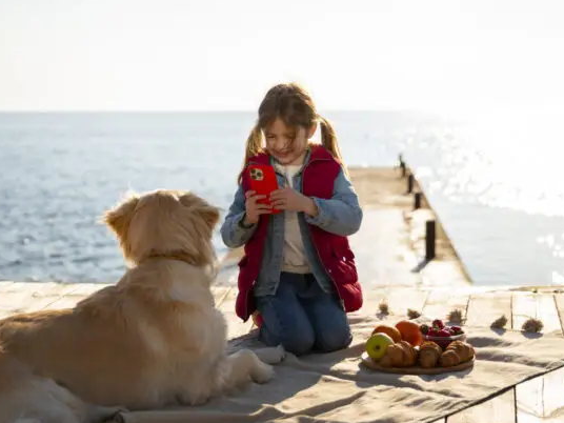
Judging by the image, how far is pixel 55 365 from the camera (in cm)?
366

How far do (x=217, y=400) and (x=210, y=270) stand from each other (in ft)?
2.17

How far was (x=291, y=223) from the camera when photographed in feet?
17.8

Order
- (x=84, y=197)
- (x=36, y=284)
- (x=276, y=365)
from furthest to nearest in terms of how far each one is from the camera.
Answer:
(x=84, y=197)
(x=36, y=284)
(x=276, y=365)

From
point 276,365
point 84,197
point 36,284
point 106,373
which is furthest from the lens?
point 84,197

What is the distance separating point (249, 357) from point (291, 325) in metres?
0.69

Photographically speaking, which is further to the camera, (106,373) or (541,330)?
(541,330)

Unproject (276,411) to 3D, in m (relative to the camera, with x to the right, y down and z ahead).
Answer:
(-0.03, 0.98, 4.03)

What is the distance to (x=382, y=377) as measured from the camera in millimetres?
4602

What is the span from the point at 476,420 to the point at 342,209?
168 centimetres

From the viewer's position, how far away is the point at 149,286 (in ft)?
13.0

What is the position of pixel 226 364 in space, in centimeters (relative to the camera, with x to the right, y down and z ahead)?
(-29, 80, 430)

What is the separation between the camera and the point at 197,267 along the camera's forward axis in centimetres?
412

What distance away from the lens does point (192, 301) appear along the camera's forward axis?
4.05m

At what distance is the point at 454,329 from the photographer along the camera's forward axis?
5132mm

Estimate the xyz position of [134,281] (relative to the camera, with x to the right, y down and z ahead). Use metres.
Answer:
(-0.70, 0.33, 3.95)

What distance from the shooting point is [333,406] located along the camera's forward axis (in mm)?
4143

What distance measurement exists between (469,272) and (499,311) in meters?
17.7

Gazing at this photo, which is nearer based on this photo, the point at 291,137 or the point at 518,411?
the point at 518,411

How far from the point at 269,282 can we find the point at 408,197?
23.5 meters

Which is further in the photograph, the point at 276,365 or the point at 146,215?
the point at 276,365

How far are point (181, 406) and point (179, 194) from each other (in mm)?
1058

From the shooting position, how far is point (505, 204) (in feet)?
144
